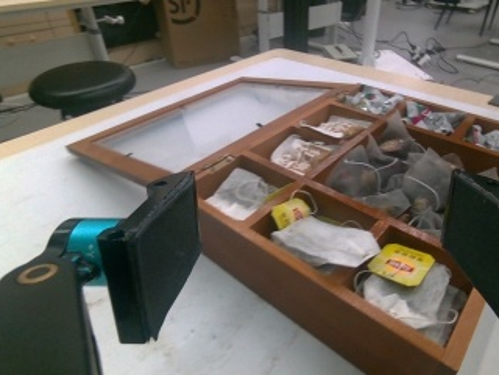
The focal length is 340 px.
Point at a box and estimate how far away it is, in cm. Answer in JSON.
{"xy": [198, 27], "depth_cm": 241.0}
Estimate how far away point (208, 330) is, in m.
0.205
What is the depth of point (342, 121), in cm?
33.5
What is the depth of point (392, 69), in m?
2.213
